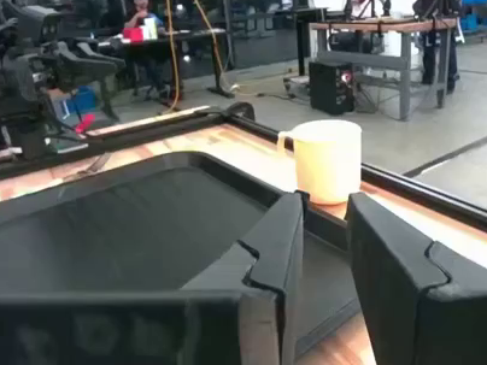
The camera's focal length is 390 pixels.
Question: Tell me which way, left or right, the TCP should go for the tray at pixel column 63, row 249.
Answer: Left

Question: depth of the tray at pixel column 63, row 249
A rough figure will do.
Answer: 43 centimetres

Question: In the camera on the hand, the tray at pixel column 63, row 249 is how much up or down from the gripper center line? A rough figure will do.
Answer: Down: 21 centimetres

